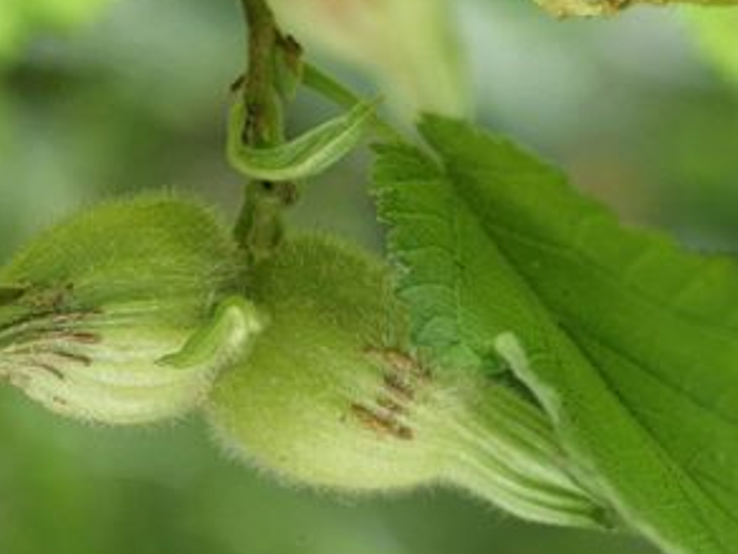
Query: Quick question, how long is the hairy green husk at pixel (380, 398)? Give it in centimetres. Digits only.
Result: 3.5
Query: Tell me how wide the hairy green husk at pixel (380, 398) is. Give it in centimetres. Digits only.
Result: 1.7
